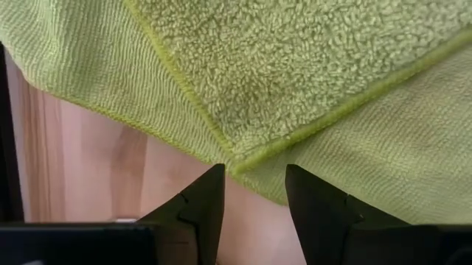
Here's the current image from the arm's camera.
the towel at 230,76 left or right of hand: left
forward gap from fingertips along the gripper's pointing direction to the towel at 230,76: 1cm
